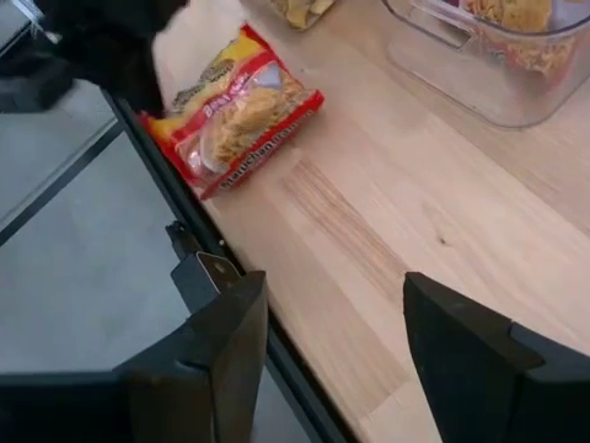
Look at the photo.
The image puts pixel (561, 311) at a depth of 235 millimetres.
The camera is separated from pixel (20, 327) by 1615 millimetres.
Along the camera's viewing axis, pixel (43, 92) is 242 millimetres out.
The direct distance between pixel (183, 134) and pixel (536, 330) works out to 288 millimetres.
From the camera's viewpoint, the farther of pixel (536, 330) and pixel (427, 117) is pixel (427, 117).
